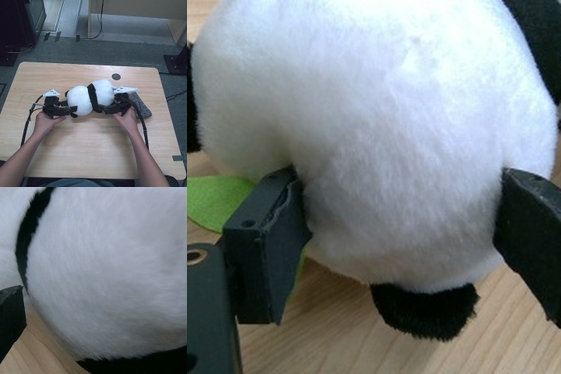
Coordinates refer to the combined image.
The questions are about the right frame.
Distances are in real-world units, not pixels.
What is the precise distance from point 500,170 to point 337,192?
45 millimetres

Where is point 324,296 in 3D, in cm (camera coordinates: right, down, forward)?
(-2.1, 4.6, 14.2)

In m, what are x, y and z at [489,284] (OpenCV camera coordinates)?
(0.062, 0.052, 0.181)

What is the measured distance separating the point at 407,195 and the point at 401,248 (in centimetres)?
1.9

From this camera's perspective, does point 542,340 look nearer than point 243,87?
No

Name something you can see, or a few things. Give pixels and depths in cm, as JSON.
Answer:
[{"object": "green felt leaf", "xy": [203, 200], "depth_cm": 12.7}]

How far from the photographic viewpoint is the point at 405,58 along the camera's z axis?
3.72 inches

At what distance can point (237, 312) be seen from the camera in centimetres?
7.2

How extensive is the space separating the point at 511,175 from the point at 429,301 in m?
0.06

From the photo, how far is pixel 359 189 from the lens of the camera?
0.326 ft

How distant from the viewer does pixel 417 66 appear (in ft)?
0.31

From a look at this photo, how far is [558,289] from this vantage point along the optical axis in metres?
0.07

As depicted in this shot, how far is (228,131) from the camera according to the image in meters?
0.10

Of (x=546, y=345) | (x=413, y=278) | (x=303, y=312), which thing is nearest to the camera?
(x=413, y=278)

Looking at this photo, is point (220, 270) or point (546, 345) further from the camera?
point (546, 345)

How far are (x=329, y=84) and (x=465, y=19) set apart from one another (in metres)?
0.04

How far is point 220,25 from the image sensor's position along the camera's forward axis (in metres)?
0.10

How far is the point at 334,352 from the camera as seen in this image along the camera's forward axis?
13.1 centimetres
